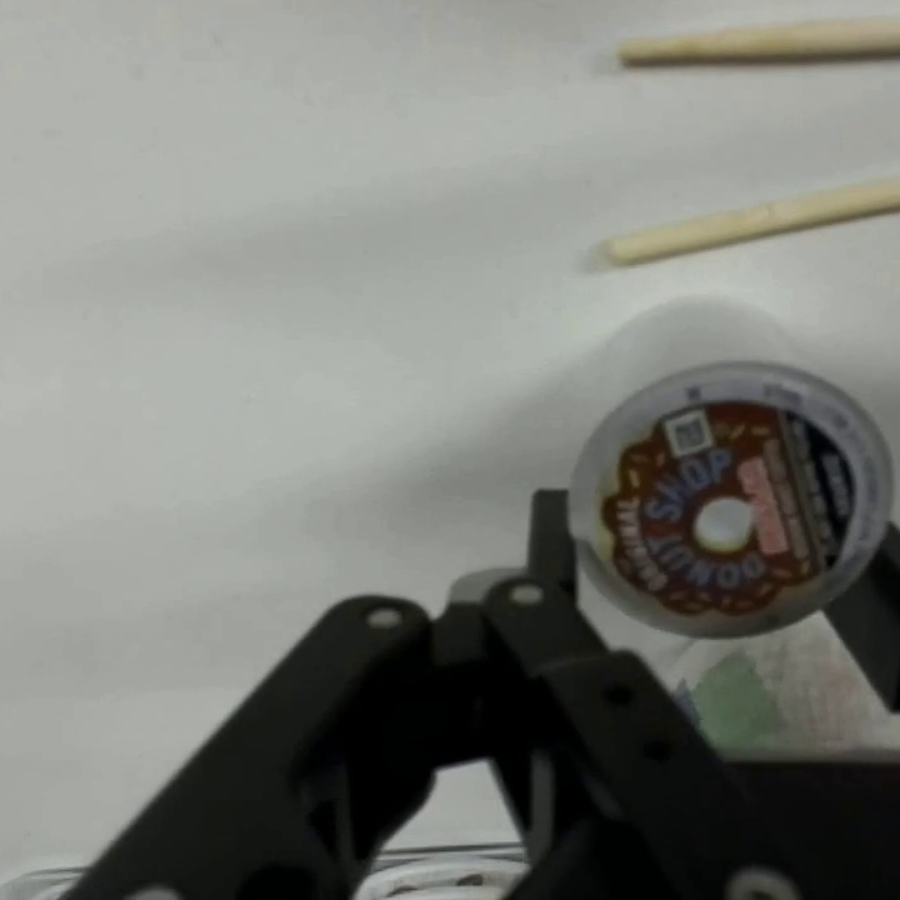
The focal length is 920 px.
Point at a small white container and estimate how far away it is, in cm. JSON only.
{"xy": [679, 588], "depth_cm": 14.5}
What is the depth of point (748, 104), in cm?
15.3
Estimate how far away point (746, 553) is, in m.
0.141
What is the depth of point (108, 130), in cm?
15.8
